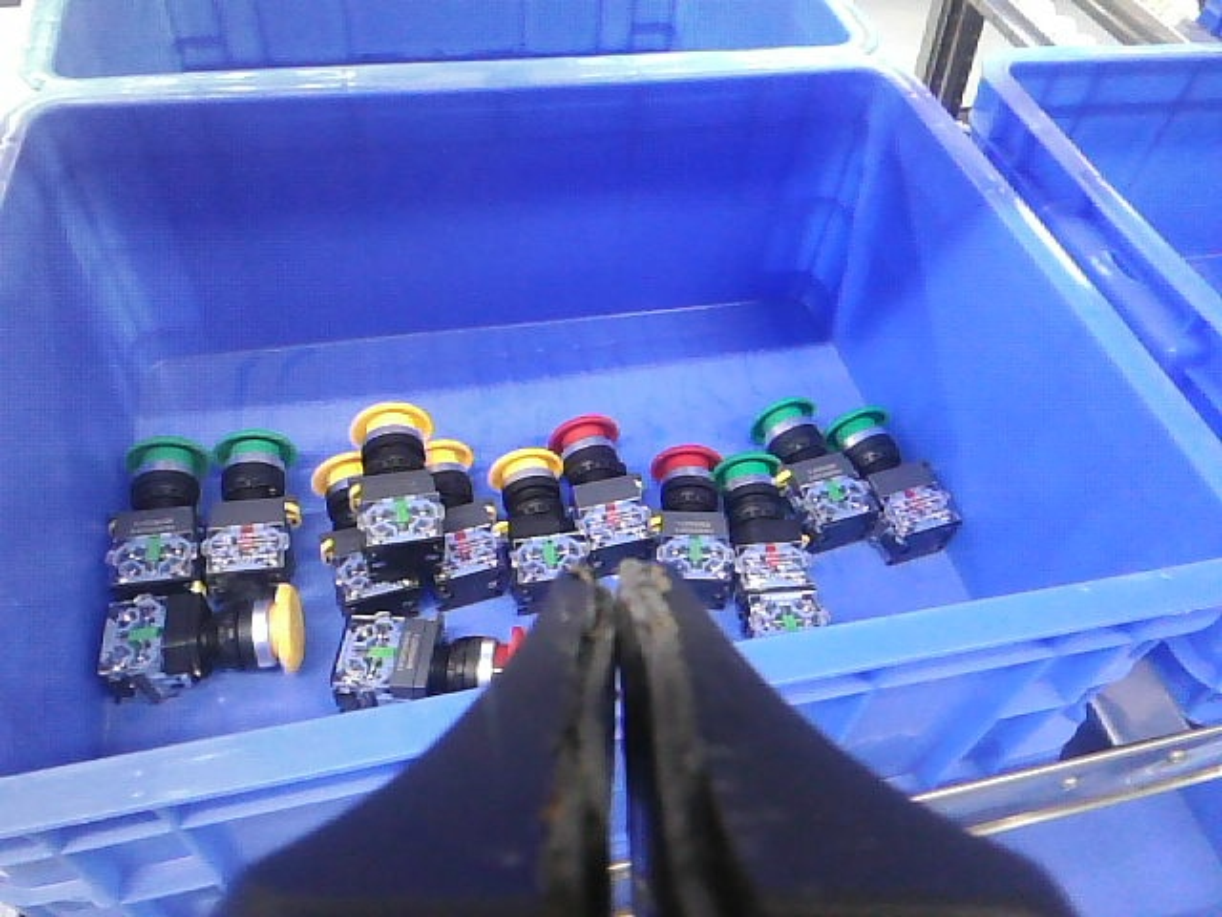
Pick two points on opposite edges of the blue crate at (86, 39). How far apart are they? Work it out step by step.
Actual size ≈ 41.6 cm
Opposite edges: (35, 39), (871, 39)
Size in the image = 871 - 35 = 836 px
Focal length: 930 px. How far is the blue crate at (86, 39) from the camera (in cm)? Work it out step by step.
Distance from the camera = focal length * actual size / size in the image = 930 * 41.6 / 836 = 46.3 cm
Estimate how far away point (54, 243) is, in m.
0.407
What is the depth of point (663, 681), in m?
0.084
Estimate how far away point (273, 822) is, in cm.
25.9
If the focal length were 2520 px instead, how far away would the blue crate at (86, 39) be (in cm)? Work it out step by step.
Distance from the camera = focal length * actual size / size in the image = 2520 * 41.6 / 836 = 125.4 cm
